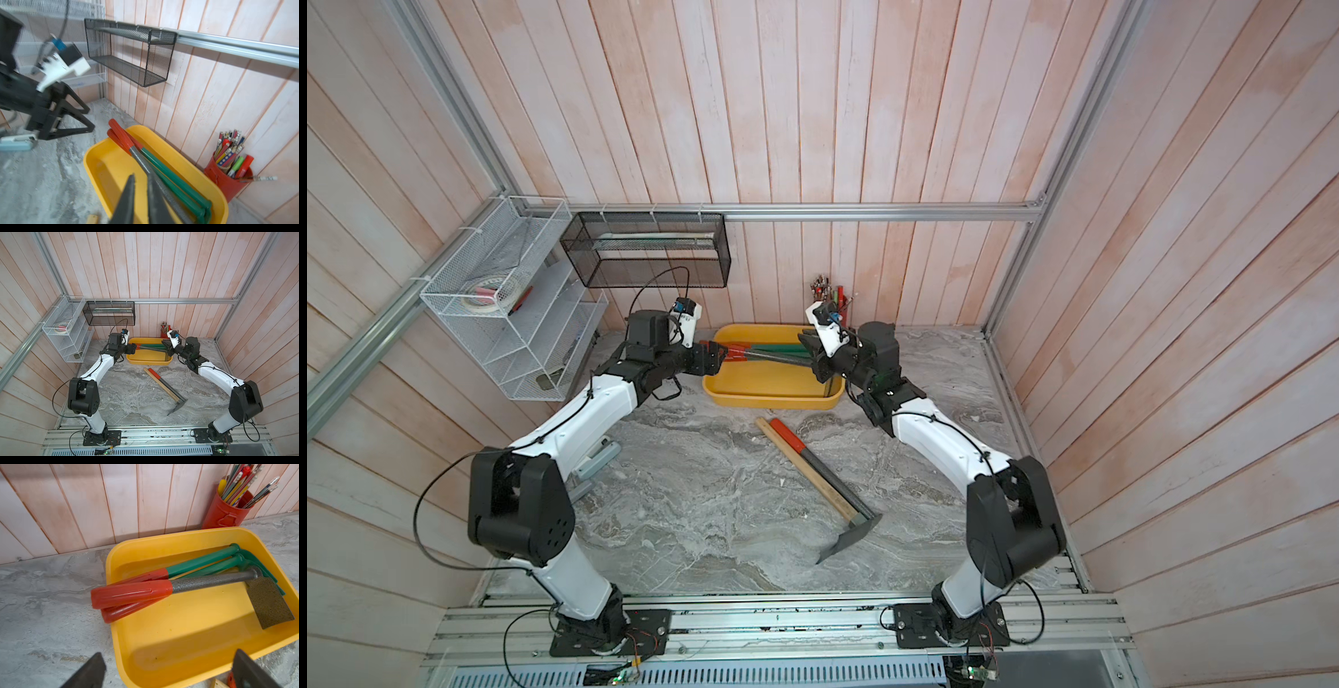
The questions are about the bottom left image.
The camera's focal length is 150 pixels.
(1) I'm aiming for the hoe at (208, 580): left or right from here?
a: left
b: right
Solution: b
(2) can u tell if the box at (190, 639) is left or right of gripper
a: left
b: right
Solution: b
